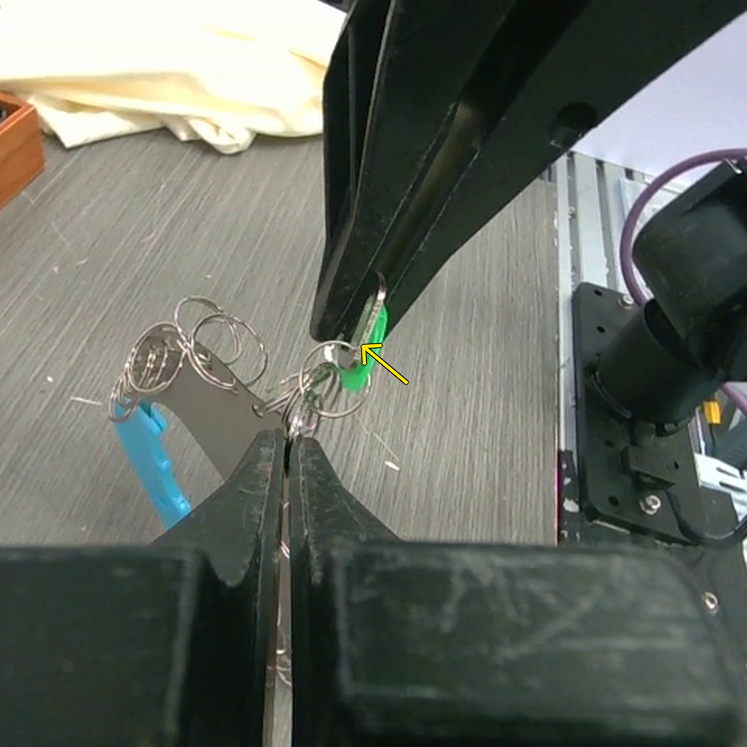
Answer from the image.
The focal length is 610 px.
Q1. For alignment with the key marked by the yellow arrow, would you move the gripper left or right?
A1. right

